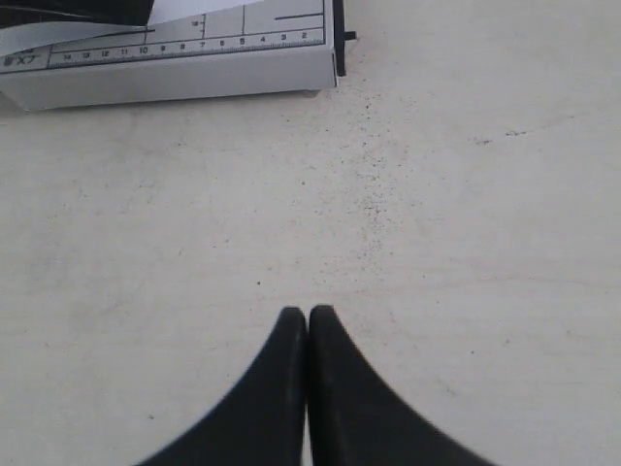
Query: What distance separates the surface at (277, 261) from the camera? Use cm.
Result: 22.2 centimetres or so.
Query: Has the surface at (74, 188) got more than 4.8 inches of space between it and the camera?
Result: yes
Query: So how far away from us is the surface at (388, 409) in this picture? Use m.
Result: Maybe 0.074 metres.
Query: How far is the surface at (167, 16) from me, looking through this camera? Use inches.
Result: It's 9.2 inches away.
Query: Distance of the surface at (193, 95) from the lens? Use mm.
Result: Depth: 249 millimetres.
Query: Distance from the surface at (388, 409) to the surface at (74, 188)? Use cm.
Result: Somewhere around 22.5 centimetres.
